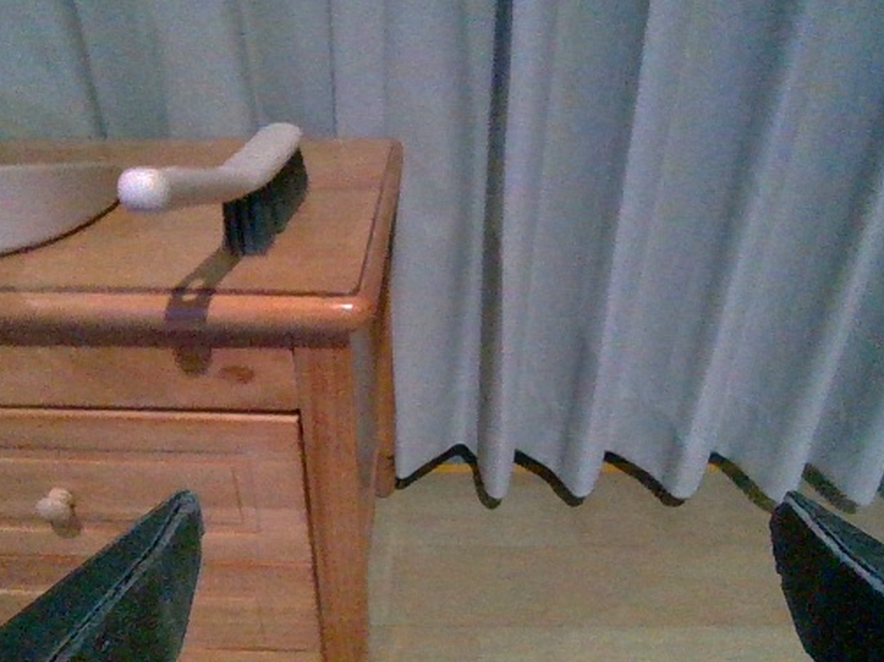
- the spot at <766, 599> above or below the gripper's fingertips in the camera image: below
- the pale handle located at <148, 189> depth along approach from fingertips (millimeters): 271
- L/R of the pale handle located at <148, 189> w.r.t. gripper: left
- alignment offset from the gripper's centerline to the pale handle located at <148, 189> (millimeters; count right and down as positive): [-147, 31]
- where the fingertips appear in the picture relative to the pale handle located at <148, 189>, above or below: below
